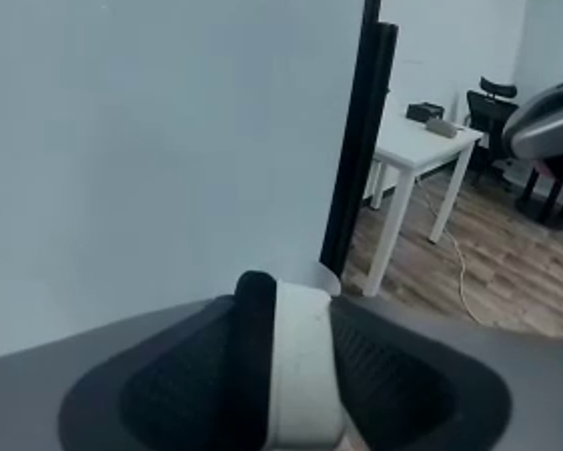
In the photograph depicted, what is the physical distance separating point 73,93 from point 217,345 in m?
0.13

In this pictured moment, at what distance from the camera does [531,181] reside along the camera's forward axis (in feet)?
8.27

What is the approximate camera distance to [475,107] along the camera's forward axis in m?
2.42

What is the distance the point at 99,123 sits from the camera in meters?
0.13

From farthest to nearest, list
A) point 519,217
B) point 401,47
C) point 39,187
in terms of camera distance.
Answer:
point 519,217 → point 401,47 → point 39,187

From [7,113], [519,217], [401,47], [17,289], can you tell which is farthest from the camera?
[519,217]

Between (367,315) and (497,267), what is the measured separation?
87.05 inches

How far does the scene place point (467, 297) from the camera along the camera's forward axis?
1585mm

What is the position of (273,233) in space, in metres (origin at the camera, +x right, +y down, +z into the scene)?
(-0.007, 0.008, 0.277)

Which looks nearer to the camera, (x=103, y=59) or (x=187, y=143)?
(x=103, y=59)

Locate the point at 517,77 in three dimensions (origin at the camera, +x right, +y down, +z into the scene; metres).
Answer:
(2.532, -1.417, 2.463)

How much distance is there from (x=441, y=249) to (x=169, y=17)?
2.13 metres

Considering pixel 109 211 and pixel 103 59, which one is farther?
pixel 109 211

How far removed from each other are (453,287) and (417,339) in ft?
6.14

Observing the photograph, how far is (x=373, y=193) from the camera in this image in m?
2.23

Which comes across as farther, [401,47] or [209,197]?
[401,47]

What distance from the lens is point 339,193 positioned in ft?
1.04

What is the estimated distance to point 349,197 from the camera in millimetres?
318

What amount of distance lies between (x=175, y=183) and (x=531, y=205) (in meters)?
3.46

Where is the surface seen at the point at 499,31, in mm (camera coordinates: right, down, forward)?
(2343, -1892, 2335)

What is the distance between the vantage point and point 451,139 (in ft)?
4.52

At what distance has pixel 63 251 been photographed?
6.28 inches

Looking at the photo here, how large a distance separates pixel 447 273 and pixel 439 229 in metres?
0.33
